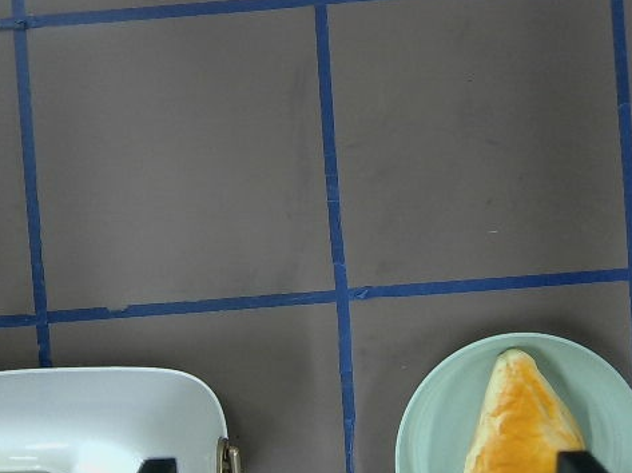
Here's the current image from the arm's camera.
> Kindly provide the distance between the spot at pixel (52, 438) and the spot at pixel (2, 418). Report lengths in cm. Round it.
5 cm
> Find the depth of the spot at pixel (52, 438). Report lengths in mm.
351 mm
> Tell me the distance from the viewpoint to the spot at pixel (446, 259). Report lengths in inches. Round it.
20 in
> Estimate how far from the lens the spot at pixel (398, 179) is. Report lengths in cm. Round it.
50 cm
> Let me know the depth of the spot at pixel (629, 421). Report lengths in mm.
484 mm
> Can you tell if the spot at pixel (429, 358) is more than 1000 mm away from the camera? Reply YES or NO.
NO
